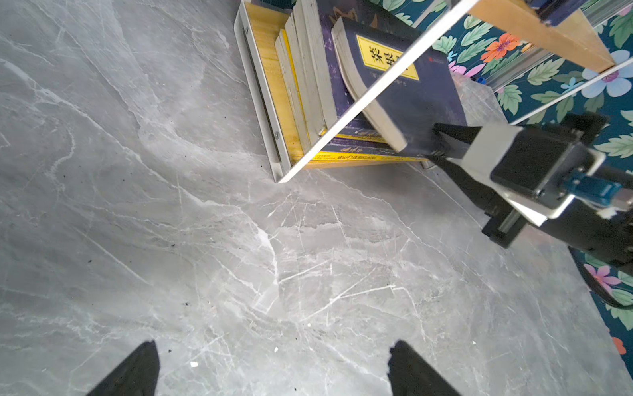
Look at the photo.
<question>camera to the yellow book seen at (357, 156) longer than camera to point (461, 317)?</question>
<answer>no</answer>
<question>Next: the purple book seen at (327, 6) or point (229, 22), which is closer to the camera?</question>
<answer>the purple book seen at (327, 6)</answer>
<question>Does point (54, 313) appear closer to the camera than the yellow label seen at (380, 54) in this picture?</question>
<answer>yes</answer>
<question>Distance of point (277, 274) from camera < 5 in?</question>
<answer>no</answer>
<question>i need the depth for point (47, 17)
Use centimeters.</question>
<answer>about 21.0 cm</answer>
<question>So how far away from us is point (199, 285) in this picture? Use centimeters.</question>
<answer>about 20.4 cm</answer>
